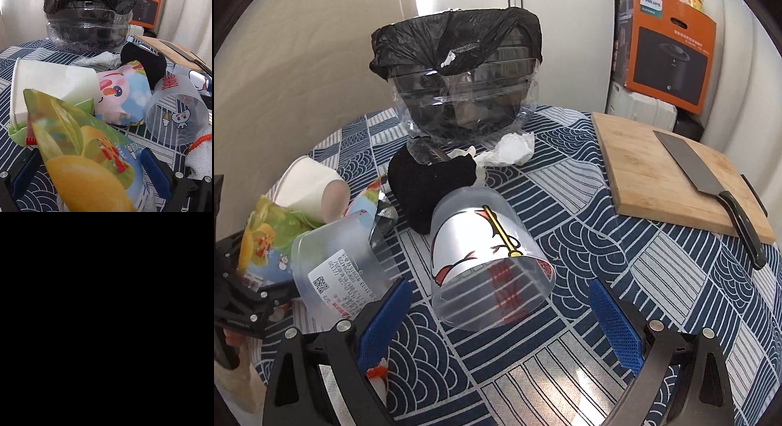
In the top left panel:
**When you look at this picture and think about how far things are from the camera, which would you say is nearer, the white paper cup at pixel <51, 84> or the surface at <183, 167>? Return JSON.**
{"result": "white paper cup at pixel <51, 84>"}

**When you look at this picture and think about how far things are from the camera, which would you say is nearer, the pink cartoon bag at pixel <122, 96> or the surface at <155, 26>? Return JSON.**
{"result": "pink cartoon bag at pixel <122, 96>"}

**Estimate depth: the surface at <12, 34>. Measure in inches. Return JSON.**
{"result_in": 28.7}

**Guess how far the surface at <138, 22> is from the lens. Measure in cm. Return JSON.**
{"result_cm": 92.0}

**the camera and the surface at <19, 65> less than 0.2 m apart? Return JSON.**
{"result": true}

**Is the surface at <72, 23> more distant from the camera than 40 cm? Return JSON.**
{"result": false}

